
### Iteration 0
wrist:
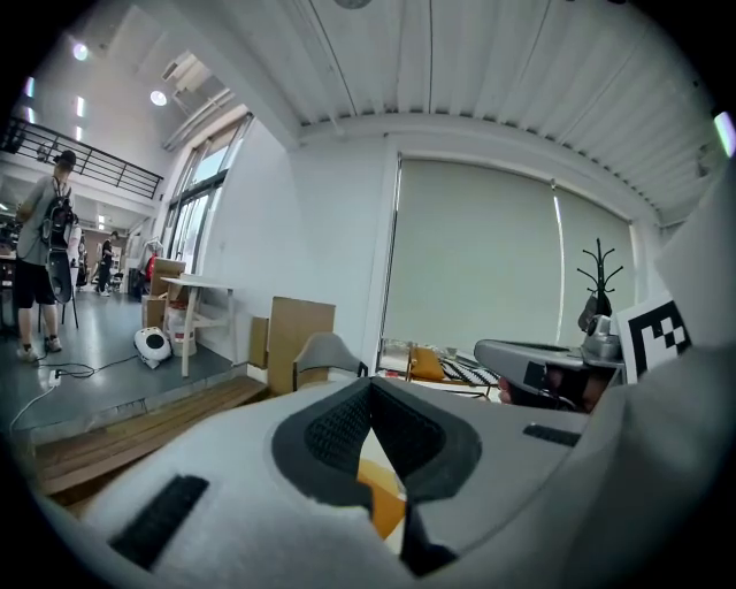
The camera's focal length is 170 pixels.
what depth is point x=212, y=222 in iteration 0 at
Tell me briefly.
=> Point x=212, y=222 in iteration 0 sits 1.80 m from the camera.

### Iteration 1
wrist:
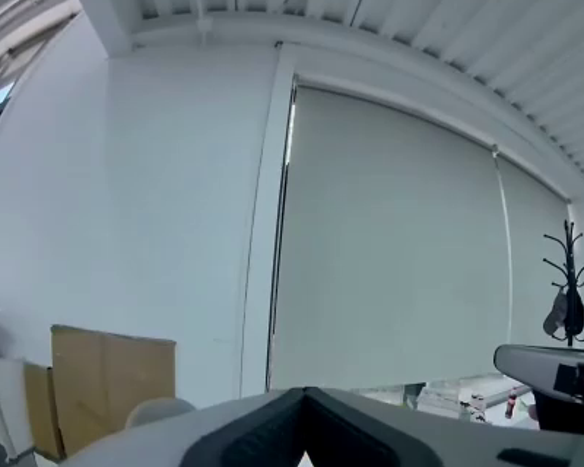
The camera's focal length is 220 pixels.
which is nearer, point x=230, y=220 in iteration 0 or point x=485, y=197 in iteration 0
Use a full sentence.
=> Of point x=485, y=197 in iteration 0 and point x=230, y=220 in iteration 0, the one nearer the lens is point x=485, y=197 in iteration 0.
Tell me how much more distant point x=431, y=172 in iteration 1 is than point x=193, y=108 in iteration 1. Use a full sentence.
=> The extra depth of point x=431, y=172 in iteration 1 over point x=193, y=108 in iteration 1 is 0.30 m.
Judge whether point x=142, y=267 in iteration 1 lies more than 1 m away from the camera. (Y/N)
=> N
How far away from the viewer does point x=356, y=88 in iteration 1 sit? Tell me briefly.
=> The depth of point x=356, y=88 in iteration 1 is 1.35 m.
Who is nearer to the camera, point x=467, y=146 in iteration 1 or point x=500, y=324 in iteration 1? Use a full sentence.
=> Of point x=467, y=146 in iteration 1 and point x=500, y=324 in iteration 1, nearest the camera position is point x=500, y=324 in iteration 1.
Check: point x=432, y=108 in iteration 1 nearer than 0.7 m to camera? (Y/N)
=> N
